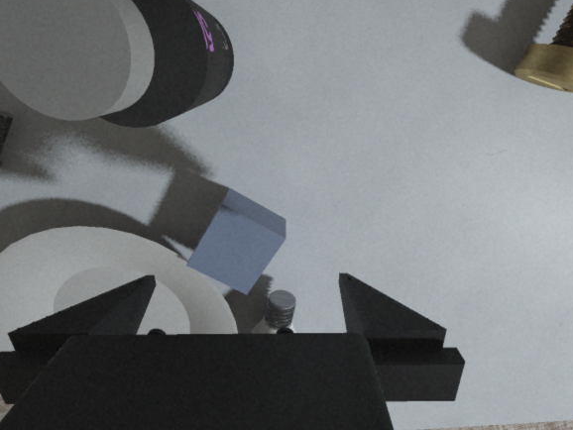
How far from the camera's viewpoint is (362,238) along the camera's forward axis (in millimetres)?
196

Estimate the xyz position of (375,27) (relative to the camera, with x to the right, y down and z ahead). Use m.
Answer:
(0.041, -0.087, 0.149)

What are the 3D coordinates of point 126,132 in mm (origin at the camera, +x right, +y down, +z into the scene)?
(-84, -43, 169)

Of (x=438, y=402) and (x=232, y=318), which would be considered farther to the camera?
(x=438, y=402)

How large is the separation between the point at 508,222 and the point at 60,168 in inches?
10.06

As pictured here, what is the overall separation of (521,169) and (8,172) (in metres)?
0.28

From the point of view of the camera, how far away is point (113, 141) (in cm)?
17.1

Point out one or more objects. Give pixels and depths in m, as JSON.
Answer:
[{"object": "bottle", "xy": [101, 45], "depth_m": 0.064}, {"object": "plate", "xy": [89, 271], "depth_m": 0.200}, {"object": "block", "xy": [239, 242], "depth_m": 0.170}]

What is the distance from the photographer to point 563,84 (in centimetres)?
13.8

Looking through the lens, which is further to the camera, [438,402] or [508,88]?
[438,402]

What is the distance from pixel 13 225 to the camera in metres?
0.19

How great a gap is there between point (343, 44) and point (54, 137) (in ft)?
0.51

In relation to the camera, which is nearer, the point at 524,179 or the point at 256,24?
the point at 256,24

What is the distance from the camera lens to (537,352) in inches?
9.25

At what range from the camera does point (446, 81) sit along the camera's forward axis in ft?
0.52

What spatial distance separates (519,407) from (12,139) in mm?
390

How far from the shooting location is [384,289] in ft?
0.69

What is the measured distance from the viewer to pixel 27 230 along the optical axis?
19.3 centimetres
